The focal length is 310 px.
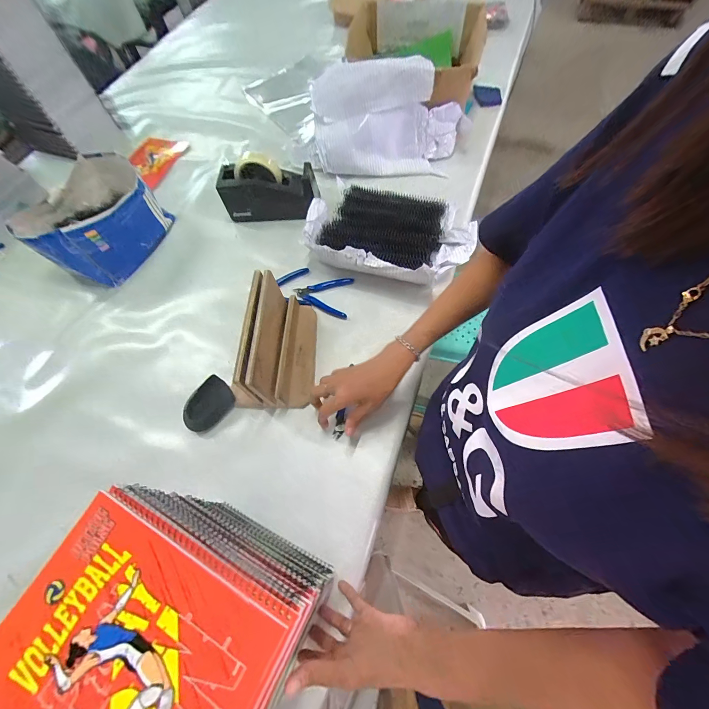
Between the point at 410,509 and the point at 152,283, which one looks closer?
the point at 152,283

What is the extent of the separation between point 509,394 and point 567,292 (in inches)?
3.64

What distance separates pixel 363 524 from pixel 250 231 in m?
0.63

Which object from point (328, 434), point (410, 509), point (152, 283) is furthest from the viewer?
point (410, 509)

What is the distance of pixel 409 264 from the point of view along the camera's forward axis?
1.939 ft

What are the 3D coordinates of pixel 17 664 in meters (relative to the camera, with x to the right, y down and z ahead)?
(-0.245, 0.226, 0.229)

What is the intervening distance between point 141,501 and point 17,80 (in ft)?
3.07

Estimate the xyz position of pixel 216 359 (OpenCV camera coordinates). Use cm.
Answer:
(-25.1, 0.8, 57.0)

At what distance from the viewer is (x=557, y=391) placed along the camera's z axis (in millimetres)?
226

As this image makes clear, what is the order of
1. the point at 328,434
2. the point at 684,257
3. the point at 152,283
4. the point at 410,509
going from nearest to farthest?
the point at 684,257, the point at 328,434, the point at 152,283, the point at 410,509

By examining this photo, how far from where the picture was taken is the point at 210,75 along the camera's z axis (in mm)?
962

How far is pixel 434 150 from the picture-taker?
722 millimetres

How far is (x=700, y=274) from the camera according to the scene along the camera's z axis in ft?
0.50

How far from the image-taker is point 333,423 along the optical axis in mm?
512

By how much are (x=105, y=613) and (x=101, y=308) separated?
0.56 m

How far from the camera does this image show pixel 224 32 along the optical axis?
3.525 feet

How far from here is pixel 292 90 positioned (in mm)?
972

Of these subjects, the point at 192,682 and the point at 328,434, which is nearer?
the point at 192,682

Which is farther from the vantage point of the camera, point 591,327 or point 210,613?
point 210,613

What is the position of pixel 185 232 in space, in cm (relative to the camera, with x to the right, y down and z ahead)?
(-38.4, -27.9, 71.6)

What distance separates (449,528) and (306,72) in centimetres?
123.0

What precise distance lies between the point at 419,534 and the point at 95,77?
2.17 m

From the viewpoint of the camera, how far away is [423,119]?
0.68m
